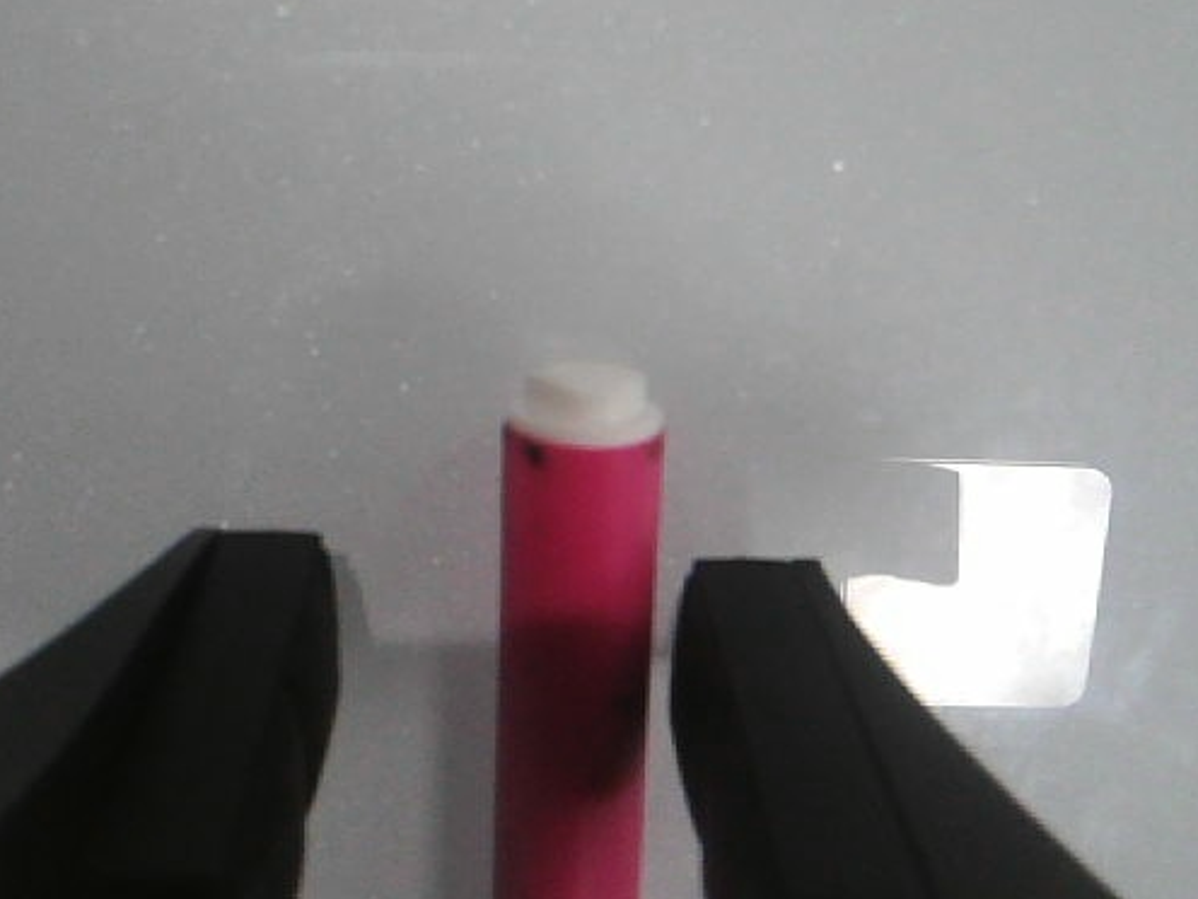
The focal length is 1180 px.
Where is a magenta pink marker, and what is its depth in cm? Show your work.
Position in the image: (580, 660)
Opposite edges: (498, 677), (650, 680)
Apparent size = sqrt((650 - 498)^2 + (680 - 677)^2) = 152 px
Actual size ≈ 1.5 cm
Distance = focal length * actual size / apparent size = 1180 * 1.5 / 152 = 11.6 cm
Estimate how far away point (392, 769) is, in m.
0.13
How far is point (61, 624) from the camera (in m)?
0.12
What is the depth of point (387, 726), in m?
0.13
